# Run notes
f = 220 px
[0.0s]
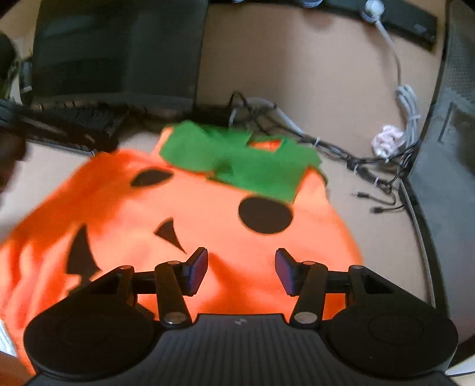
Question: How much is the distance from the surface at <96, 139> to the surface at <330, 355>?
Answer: 0.446 meters

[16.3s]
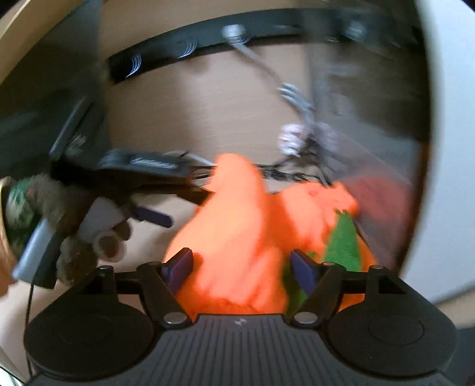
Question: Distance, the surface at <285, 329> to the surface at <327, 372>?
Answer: 0.018 meters

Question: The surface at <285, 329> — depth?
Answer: 0.050 meters

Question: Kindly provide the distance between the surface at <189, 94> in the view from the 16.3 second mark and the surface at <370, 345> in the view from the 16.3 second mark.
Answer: 0.575 meters

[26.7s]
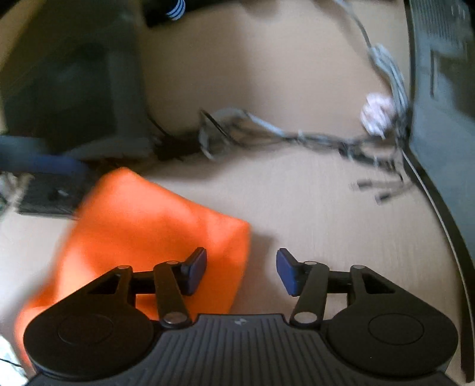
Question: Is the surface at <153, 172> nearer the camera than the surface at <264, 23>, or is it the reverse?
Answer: the surface at <264, 23>

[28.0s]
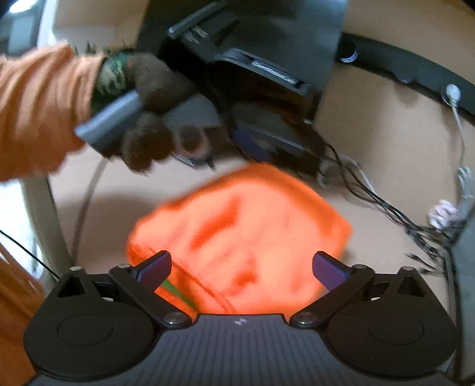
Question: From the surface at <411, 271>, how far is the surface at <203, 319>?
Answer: 0.083 meters

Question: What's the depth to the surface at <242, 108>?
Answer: 0.189 meters

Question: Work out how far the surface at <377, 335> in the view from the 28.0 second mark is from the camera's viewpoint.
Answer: 0.042 meters

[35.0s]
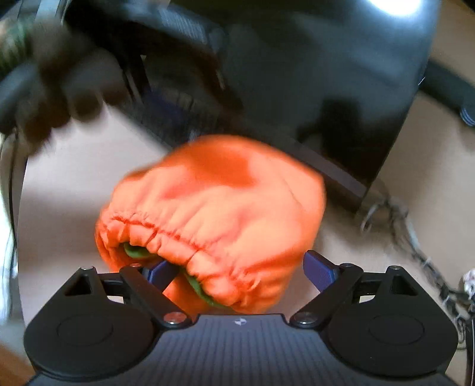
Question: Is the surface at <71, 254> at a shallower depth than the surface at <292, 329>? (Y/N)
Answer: N

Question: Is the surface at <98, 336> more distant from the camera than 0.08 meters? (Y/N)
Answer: N

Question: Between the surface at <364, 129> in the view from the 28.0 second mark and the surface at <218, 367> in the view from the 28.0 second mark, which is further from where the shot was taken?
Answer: the surface at <364, 129> in the view from the 28.0 second mark

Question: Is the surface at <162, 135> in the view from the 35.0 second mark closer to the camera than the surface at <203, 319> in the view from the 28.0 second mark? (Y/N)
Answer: N

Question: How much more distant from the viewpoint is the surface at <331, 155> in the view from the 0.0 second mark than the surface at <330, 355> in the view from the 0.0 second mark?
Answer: 0.358 meters

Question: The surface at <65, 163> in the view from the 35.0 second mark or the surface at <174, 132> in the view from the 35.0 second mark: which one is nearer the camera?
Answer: the surface at <65, 163> in the view from the 35.0 second mark

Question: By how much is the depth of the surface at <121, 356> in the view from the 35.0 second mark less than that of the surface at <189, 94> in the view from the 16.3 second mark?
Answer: 0.469 meters

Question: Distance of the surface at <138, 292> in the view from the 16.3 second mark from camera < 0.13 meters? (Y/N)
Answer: Y

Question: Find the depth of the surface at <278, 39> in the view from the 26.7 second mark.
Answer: 0.365 meters

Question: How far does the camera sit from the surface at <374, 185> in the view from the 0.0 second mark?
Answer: 0.337 meters

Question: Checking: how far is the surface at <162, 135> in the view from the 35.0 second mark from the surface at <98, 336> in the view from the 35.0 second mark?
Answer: 0.444 meters

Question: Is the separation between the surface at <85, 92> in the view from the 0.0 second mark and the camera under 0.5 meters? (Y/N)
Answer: Y

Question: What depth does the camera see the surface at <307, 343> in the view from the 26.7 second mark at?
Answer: 0.045 meters

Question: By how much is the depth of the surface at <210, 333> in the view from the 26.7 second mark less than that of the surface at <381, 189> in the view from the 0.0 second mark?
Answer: 0.282 meters

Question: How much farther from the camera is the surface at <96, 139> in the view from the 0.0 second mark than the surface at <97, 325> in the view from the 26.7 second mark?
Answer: 0.291 meters

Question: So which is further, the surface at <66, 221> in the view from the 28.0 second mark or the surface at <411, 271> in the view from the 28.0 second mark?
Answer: the surface at <66, 221> in the view from the 28.0 second mark

